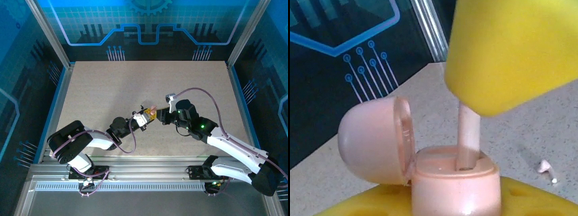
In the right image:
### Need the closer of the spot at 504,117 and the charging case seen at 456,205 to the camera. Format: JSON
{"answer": "charging case seen at 456,205"}

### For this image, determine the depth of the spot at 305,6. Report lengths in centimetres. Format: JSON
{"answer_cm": 60.8}

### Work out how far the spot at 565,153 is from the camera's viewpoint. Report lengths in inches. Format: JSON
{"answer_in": 14.1}

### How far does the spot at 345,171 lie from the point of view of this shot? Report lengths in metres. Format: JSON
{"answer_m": 0.512}

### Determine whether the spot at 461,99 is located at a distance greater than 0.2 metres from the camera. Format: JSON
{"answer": false}

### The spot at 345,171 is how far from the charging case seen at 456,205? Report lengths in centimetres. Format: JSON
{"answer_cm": 48.1}

